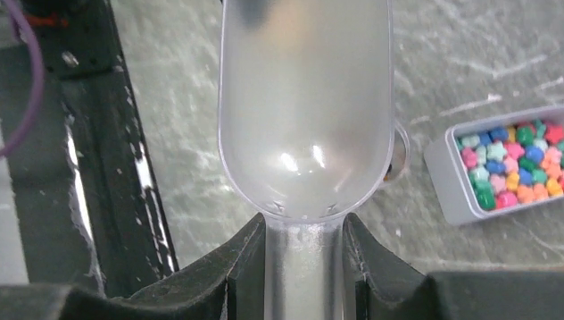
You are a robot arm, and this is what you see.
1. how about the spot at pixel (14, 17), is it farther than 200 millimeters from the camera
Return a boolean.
true
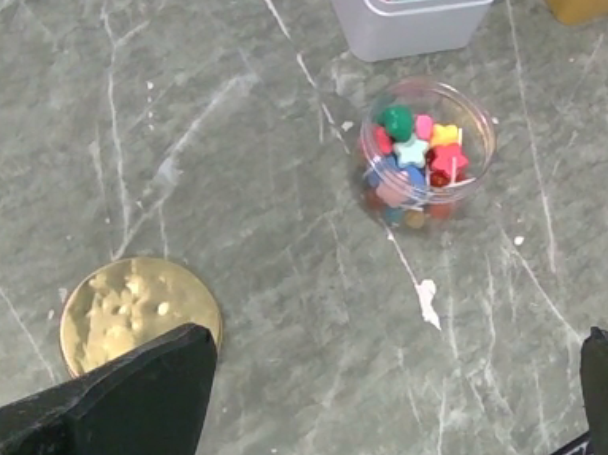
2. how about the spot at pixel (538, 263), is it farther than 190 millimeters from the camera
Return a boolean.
true
